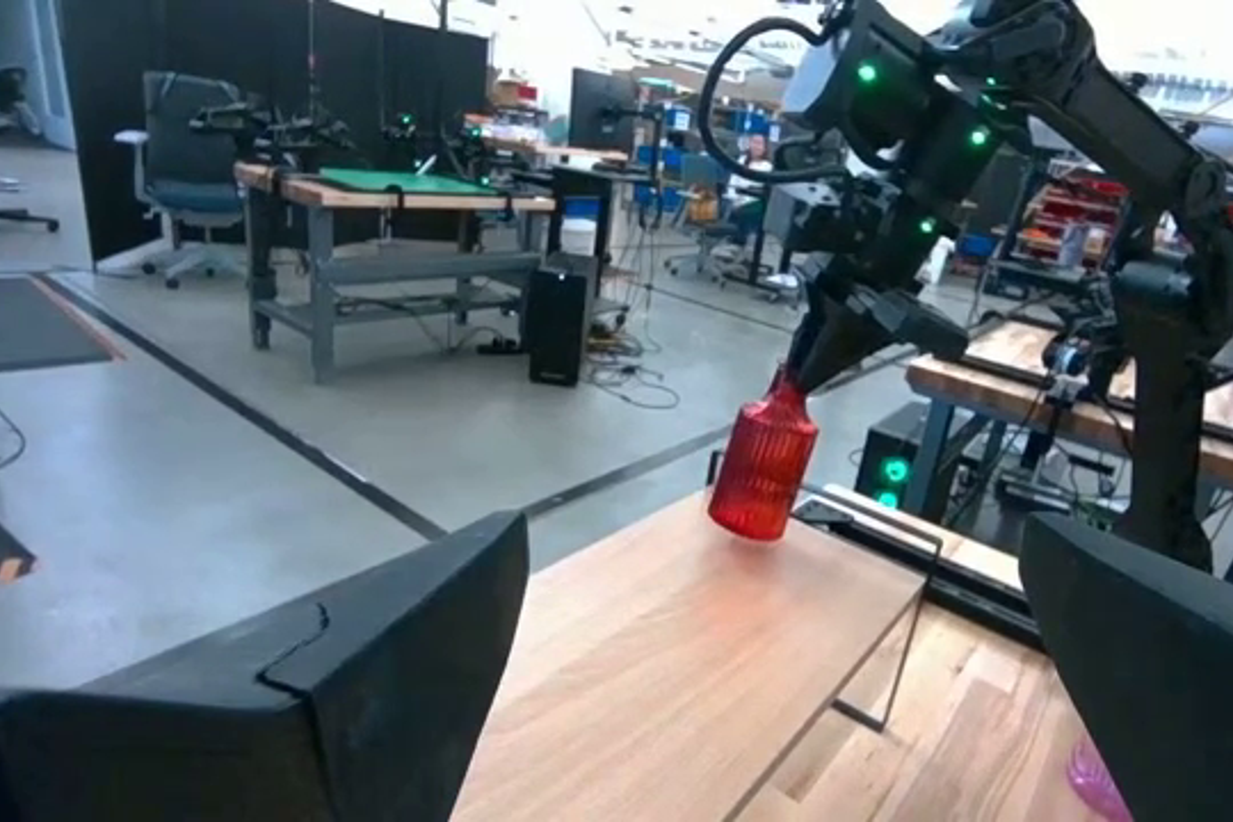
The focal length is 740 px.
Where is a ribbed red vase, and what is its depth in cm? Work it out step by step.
Location: (775, 432)
Endpoints: (741, 536), (791, 384)
Apparent size = √((791 - 741)² + (536 - 384)²) = 160 px
Real size ≈ 12.0 cm
Depth = focal length · real size / apparent size = 740 · 12.0 / 160 = 55.5 cm
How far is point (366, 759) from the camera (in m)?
0.07
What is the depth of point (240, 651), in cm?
6.5
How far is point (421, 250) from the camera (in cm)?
359.8
